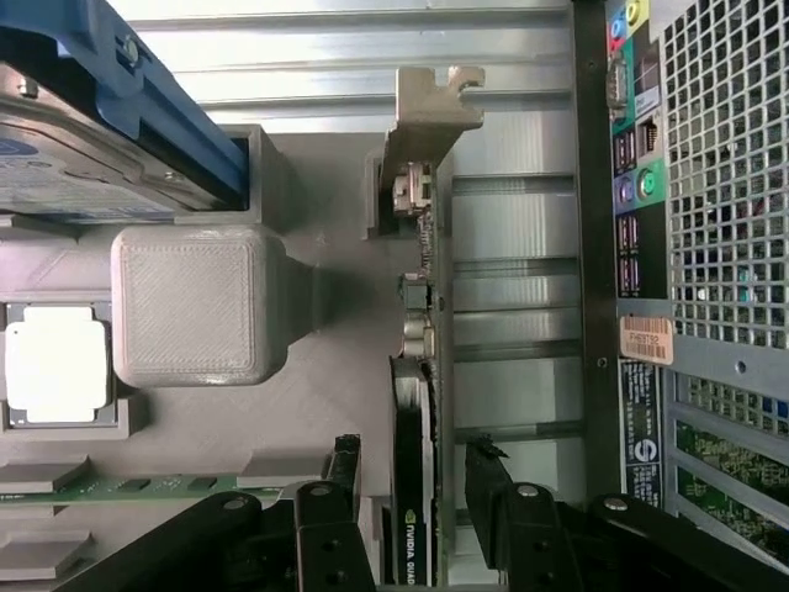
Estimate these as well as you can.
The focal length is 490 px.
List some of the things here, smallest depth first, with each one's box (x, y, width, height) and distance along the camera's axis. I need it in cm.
gray plastic block: [111, 224, 192, 163], 8.3 cm
gray plastic block: [0, 456, 90, 39], 20.2 cm
gray plastic block: [237, 454, 90, 34], 20.8 cm
gray plastic block: [0, 532, 90, 50], 20.9 cm

